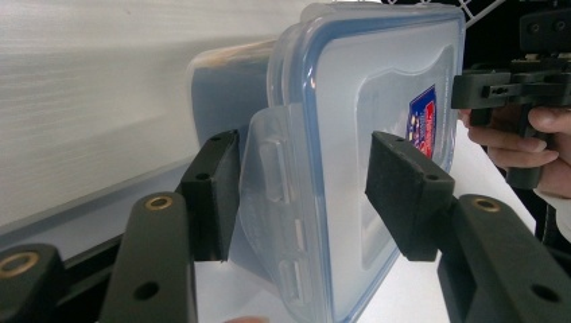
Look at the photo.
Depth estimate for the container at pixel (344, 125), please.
About 10.1 centimetres.

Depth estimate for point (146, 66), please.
About 17.1 centimetres.

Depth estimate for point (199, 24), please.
About 21.5 centimetres.

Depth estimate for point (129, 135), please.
About 14.9 centimetres.

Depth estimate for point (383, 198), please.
About 9.5 centimetres.

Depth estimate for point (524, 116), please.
About 23.3 centimetres.

